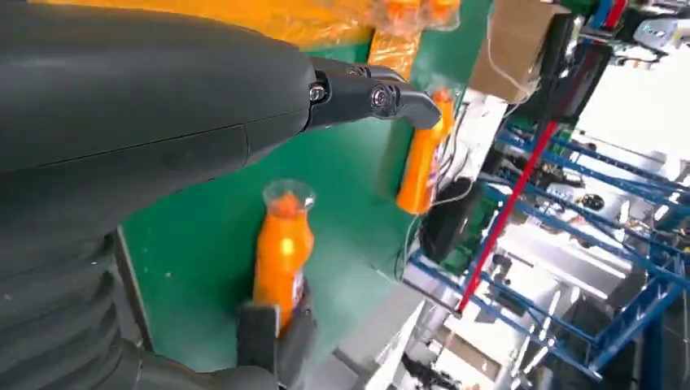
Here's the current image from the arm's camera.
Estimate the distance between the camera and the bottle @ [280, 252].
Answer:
Roughly 0.431 m from the viewpoint.
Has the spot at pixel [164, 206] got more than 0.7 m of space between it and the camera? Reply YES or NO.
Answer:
NO.
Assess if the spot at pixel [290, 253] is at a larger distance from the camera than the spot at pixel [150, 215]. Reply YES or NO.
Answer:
YES.
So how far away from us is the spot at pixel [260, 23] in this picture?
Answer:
I'd estimate 0.321 m.
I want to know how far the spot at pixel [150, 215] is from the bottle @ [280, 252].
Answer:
0.156 m
